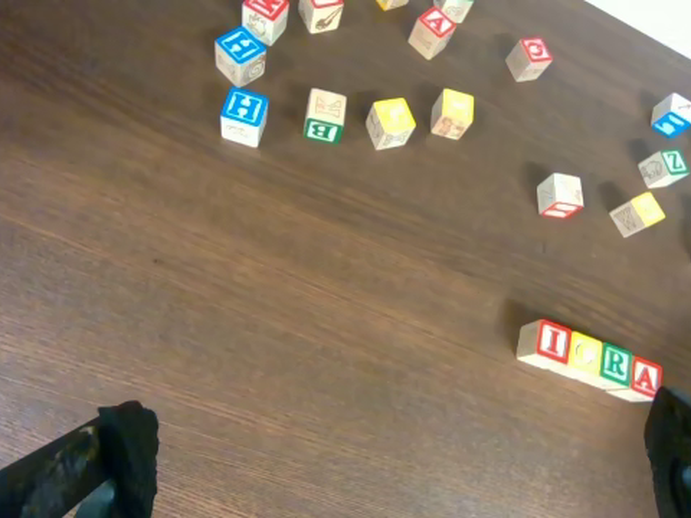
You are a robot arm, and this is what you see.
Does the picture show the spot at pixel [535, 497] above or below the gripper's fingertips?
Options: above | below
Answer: below
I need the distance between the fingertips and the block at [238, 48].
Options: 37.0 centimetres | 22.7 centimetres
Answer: 37.0 centimetres
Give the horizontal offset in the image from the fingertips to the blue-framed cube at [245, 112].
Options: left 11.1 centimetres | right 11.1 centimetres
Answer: left 11.1 centimetres
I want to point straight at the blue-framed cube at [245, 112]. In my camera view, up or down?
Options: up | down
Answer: up
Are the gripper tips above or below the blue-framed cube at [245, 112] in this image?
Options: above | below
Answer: below
